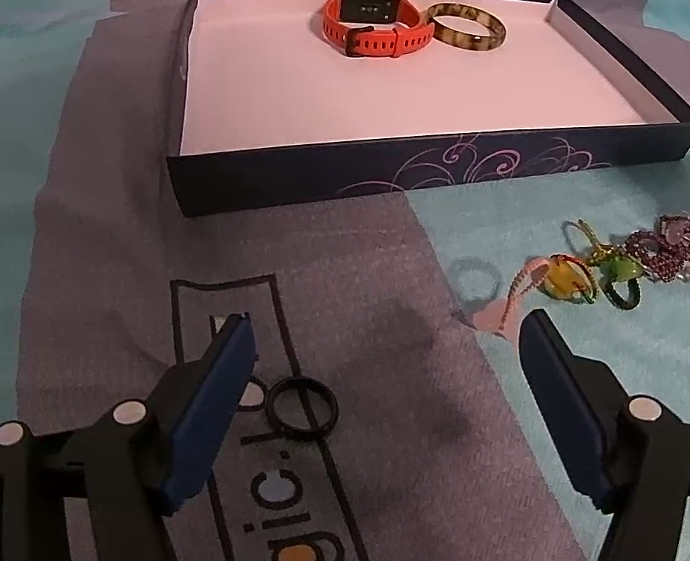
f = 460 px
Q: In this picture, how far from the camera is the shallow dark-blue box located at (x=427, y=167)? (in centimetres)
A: It's roughly 18.4cm from the lens.
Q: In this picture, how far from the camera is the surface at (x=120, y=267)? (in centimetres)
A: It's roughly 16.2cm from the lens.
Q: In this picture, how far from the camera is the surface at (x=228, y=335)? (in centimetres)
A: It's roughly 10.4cm from the lens.
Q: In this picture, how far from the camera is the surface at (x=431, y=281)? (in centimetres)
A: It's roughly 17.1cm from the lens.
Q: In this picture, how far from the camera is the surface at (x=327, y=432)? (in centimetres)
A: It's roughly 13.8cm from the lens.
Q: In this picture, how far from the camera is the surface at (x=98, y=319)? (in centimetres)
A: It's roughly 15.0cm from the lens.
